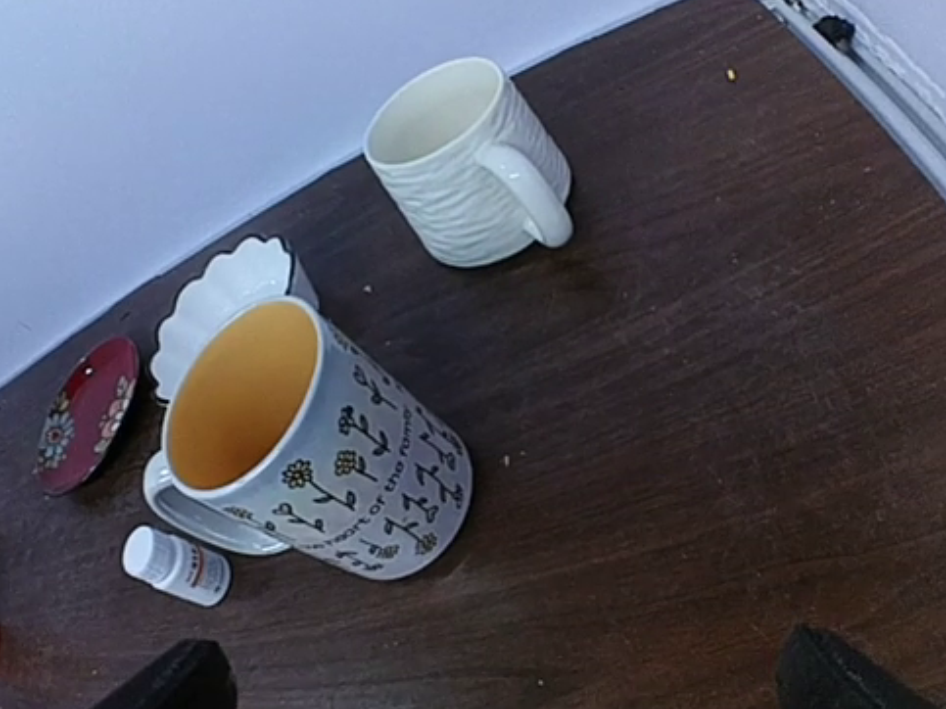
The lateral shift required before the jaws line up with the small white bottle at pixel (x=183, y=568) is 173 mm to the left.
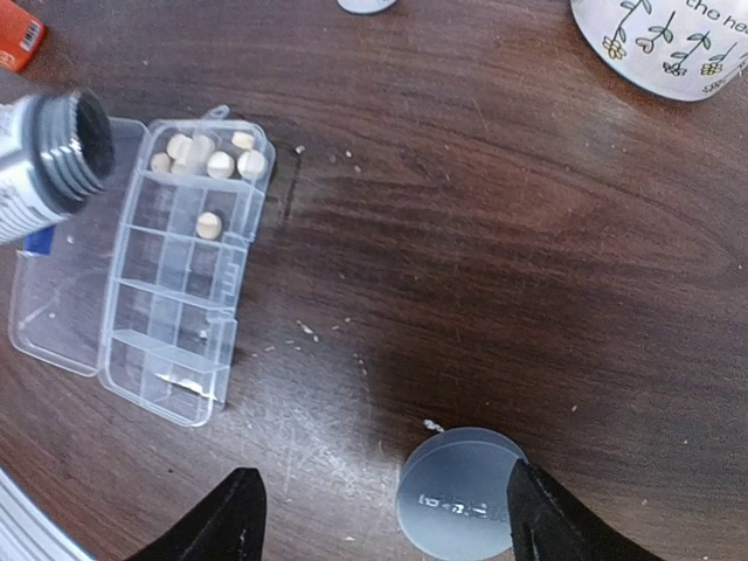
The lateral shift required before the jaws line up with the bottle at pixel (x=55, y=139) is 114 mm to the left.
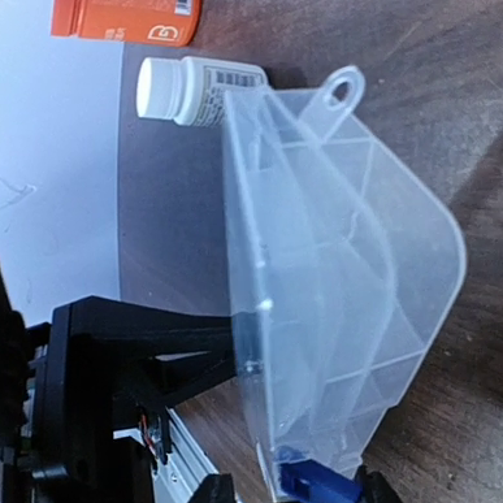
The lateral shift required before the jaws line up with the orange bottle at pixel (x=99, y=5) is 129 mm to the left.
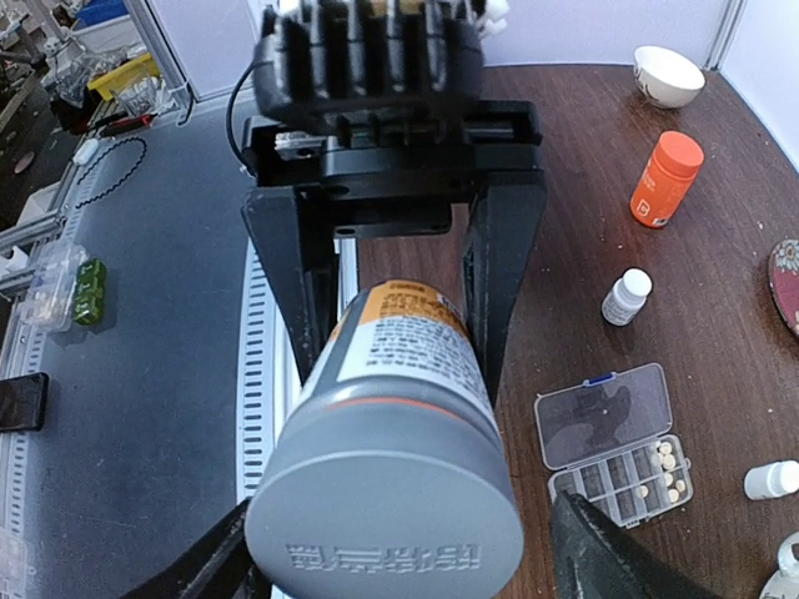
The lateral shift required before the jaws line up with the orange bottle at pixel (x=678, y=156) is 268 mm to the right.
